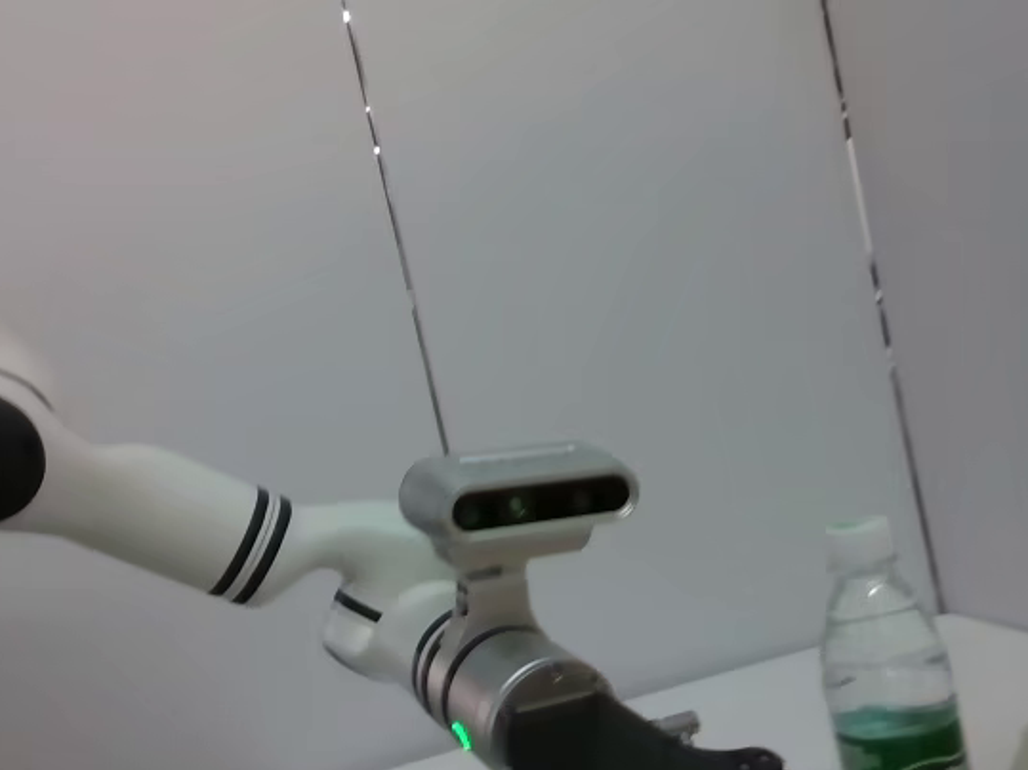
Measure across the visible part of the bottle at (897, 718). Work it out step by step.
Real size ≈ 5.8 cm
Opposite edges: (834, 732), (959, 705)
Apparent size = √((959 - 834)² + (732 - 705)²) = 128 px
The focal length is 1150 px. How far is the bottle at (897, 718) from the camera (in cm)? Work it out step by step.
Depth = focal length · real size / apparent size = 1150 · 5.8 / 128 = 52.1 cm
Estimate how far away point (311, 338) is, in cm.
89.8
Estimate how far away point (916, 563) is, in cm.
102.9
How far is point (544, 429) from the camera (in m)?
0.951
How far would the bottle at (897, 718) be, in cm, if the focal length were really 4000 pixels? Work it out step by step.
Depth = focal length · real size / apparent size = 4000 · 5.8 / 128 = 181.2 cm
